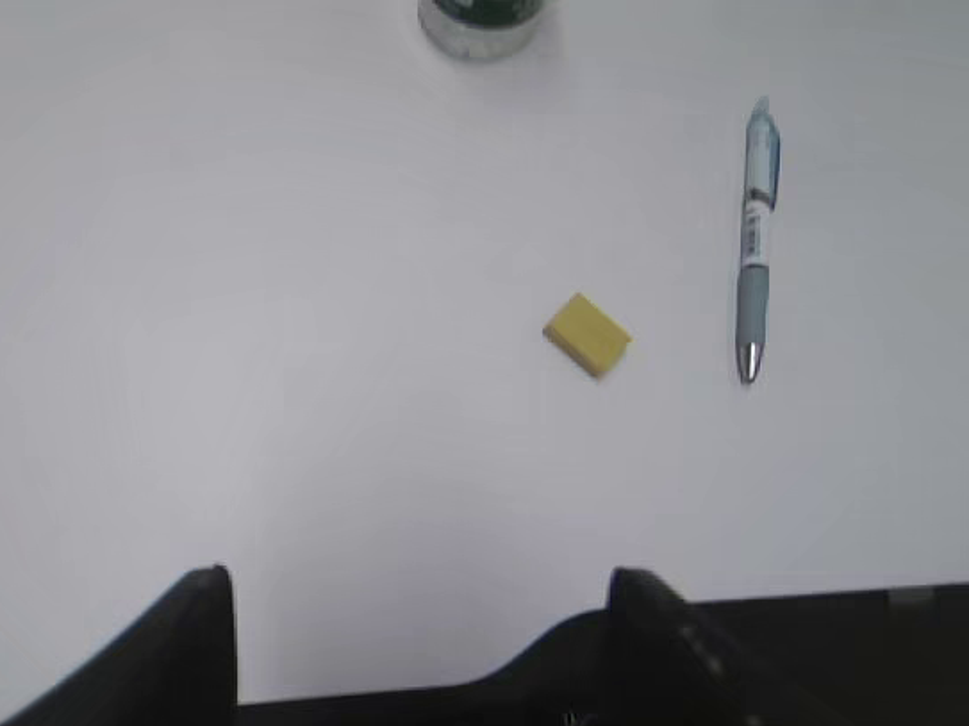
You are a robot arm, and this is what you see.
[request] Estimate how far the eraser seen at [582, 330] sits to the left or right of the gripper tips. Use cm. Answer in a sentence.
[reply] In the left-right direction, the eraser seen at [582, 330] is displaced from the claw by 7.4 centimetres to the right.
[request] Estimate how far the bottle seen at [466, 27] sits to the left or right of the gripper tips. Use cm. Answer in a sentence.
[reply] In the left-right direction, the bottle seen at [466, 27] is displaced from the claw by 2.6 centimetres to the right.
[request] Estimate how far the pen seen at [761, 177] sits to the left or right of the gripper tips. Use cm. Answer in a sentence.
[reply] In the left-right direction, the pen seen at [761, 177] is displaced from the claw by 16.3 centimetres to the right.
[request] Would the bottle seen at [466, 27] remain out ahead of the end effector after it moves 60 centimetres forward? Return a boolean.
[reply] False
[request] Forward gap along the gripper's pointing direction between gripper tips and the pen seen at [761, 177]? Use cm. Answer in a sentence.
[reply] The forward offset of the pen seen at [761, 177] from the gripper's fingertips along the tool axis is 32.0 centimetres.
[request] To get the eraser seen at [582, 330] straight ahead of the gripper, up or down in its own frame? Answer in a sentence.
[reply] In the gripper's own frame, pointing straight at the eraser seen at [582, 330] requires the gripper to move down.
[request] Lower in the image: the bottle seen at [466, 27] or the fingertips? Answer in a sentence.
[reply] The fingertips are lower in the image.
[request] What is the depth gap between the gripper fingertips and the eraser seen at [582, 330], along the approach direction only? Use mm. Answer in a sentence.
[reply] The remaining forward travel before the fingers are even with the eraser seen at [582, 330] is 260 millimetres.
